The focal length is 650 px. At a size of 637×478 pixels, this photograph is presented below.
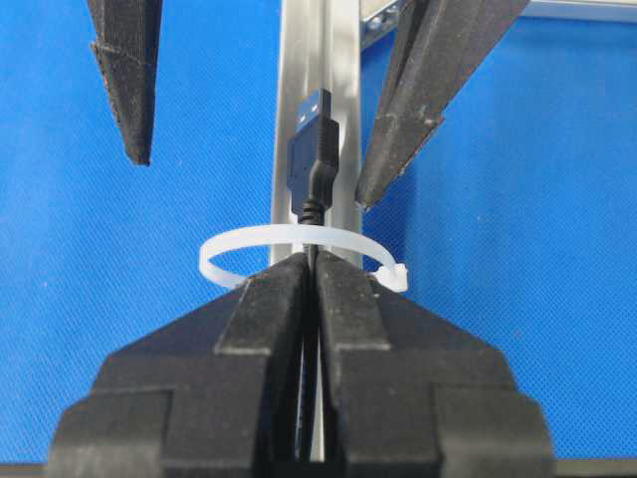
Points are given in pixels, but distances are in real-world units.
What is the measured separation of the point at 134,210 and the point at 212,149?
0.039m

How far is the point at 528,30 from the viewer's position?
0.286 metres

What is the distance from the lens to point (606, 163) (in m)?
0.256

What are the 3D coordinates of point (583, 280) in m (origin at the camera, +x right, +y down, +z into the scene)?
(0.097, 0.012, 0.234)

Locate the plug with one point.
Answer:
(314,148)

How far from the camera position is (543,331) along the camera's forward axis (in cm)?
22.6

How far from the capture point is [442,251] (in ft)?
0.781

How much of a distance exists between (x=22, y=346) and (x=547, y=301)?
0.182 meters

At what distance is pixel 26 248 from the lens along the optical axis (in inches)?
9.14

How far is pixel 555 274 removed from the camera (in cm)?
23.5

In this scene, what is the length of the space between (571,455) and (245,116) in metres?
0.172

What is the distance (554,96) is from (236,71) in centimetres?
13.4

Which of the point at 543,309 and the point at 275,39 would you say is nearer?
the point at 543,309

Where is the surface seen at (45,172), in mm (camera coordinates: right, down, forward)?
(-102, -29, 246)

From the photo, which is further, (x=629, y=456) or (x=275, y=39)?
(x=275, y=39)

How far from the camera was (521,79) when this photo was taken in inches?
10.79

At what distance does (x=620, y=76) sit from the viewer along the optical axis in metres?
0.275
